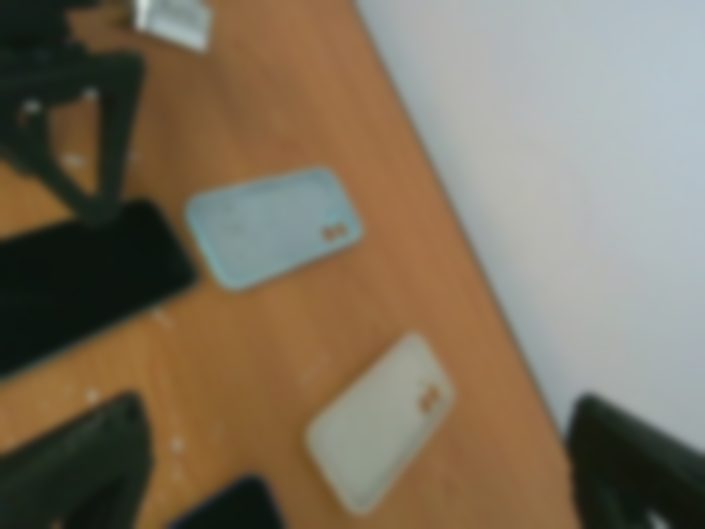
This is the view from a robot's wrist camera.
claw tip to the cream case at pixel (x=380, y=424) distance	27.0cm
